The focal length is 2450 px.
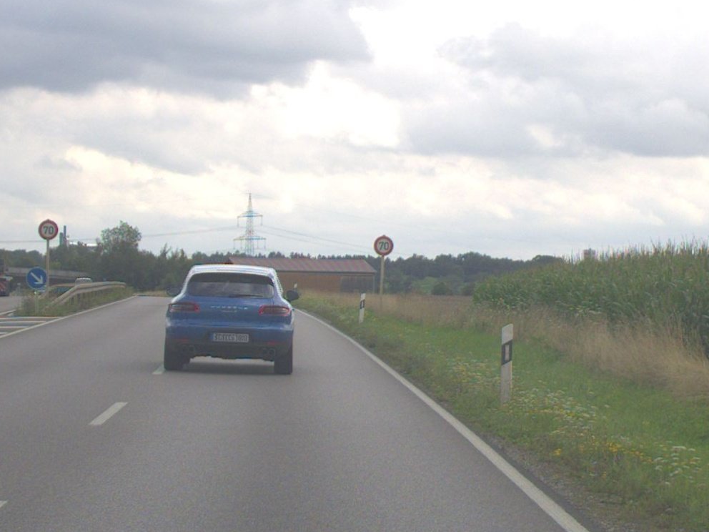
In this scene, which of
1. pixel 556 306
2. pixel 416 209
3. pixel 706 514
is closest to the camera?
pixel 706 514

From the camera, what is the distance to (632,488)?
1773 cm

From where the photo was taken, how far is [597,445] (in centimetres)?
2181

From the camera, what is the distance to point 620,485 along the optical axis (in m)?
17.8

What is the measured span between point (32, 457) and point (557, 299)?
43.7 metres

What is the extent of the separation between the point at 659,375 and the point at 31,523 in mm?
21714

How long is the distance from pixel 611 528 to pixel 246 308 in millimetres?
20308

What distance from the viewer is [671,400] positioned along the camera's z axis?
30887mm

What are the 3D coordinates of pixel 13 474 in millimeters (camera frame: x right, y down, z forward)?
(-2500, 1519, 17921)

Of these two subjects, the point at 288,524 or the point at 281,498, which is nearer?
the point at 288,524

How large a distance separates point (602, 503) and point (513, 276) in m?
56.0

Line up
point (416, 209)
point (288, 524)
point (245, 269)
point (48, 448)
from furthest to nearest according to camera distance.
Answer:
1. point (416, 209)
2. point (245, 269)
3. point (48, 448)
4. point (288, 524)

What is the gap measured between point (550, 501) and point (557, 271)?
46.6 meters

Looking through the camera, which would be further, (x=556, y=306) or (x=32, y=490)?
(x=556, y=306)

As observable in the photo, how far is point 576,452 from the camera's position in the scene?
2109 cm

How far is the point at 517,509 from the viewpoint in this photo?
1608cm

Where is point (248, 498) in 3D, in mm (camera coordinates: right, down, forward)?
(-708, 1537, 16278)

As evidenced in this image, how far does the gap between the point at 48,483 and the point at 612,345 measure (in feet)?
81.3

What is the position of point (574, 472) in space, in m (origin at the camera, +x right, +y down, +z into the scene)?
(1.78, 1.65, 19.77)

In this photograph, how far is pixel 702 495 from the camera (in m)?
16.5

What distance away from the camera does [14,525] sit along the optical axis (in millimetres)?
14374

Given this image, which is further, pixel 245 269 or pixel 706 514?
pixel 245 269

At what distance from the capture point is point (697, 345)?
35707 millimetres
